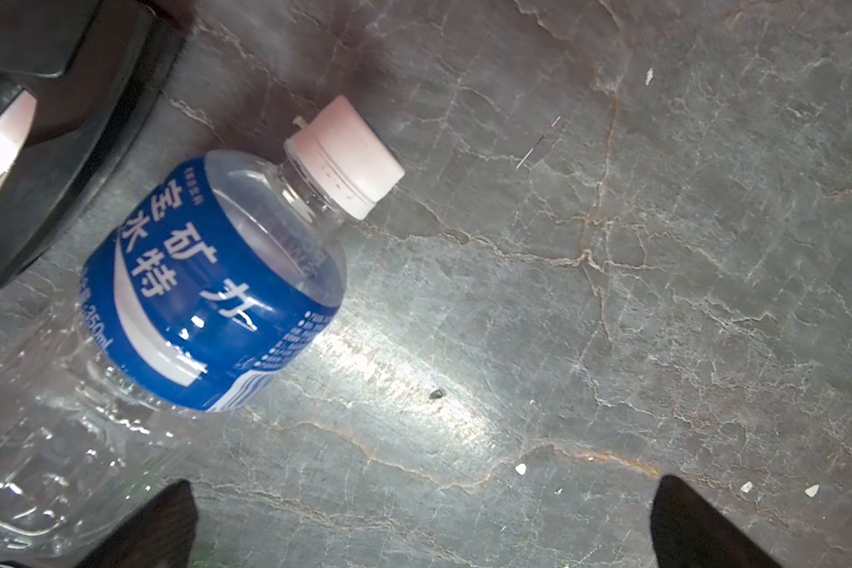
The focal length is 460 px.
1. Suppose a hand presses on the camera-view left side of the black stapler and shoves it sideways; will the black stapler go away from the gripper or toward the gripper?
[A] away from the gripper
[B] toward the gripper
B
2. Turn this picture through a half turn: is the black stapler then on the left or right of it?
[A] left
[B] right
B
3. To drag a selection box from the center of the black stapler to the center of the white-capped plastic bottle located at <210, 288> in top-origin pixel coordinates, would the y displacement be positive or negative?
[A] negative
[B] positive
B
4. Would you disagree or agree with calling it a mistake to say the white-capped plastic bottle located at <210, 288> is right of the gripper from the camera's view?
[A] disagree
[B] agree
B
